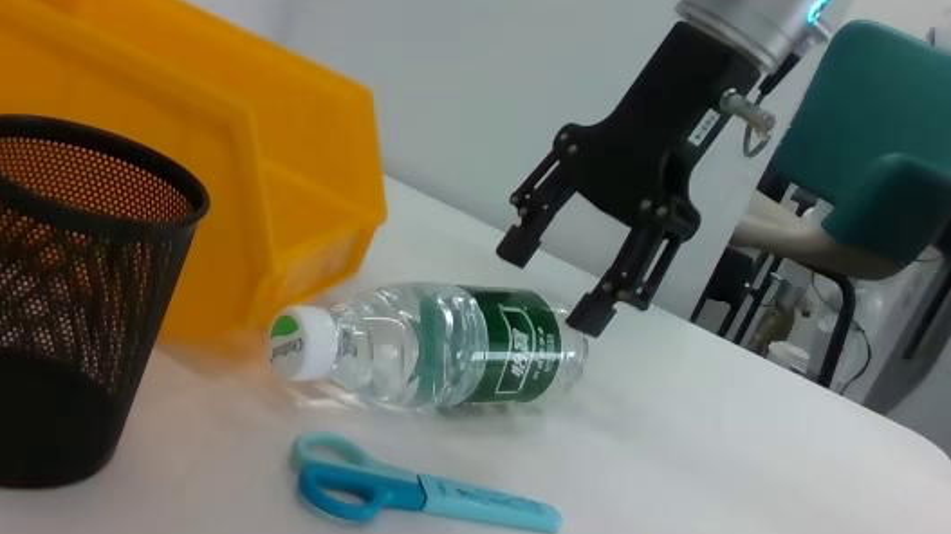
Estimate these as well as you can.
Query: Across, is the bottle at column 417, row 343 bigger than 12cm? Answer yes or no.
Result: no
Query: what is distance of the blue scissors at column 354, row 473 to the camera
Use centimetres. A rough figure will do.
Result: 44cm, roughly.
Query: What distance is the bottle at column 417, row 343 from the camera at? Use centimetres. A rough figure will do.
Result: The camera is 51cm from the bottle at column 417, row 343.
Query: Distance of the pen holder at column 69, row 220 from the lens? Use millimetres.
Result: 340mm, roughly.
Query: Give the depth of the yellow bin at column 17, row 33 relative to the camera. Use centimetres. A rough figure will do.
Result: 49cm, roughly.
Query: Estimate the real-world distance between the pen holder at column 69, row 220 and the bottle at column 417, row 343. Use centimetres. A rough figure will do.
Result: Looks like 21cm.
